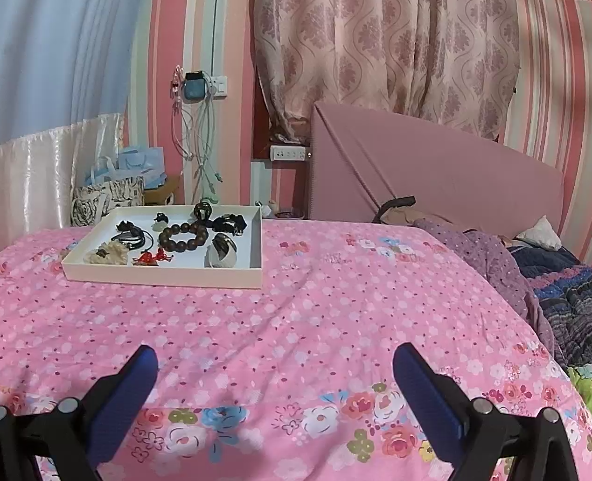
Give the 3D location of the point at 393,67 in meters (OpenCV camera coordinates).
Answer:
(0.441, -0.768, 1.059)

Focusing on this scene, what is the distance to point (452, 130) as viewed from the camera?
1201 millimetres

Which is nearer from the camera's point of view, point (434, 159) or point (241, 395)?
point (241, 395)

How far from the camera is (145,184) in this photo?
91.5 centimetres

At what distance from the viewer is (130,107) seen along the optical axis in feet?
3.175

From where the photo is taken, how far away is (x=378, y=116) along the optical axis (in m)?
1.110

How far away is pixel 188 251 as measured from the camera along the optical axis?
1.550 ft

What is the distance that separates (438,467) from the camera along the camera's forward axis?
17.2 centimetres

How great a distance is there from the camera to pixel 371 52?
992 mm

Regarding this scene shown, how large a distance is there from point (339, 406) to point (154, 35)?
1.324 m

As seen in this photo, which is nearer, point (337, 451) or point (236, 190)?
point (337, 451)

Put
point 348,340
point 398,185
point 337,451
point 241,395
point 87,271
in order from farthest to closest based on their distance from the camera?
point 398,185 > point 87,271 > point 348,340 > point 241,395 > point 337,451

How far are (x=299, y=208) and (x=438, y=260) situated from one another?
829mm

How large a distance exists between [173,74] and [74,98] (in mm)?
526

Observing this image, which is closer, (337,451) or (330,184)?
(337,451)

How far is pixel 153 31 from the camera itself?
32.95 inches

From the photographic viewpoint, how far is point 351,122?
109.0 cm

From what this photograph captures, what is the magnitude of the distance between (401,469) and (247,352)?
20.1 centimetres

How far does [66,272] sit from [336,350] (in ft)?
1.383

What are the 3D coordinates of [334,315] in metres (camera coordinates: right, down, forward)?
(0.050, 0.097, 0.363)

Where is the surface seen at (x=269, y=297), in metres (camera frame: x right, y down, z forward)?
(-0.036, 0.078, 0.387)

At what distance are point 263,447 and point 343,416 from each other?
80 millimetres

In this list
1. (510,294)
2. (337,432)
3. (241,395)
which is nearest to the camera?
(337,432)
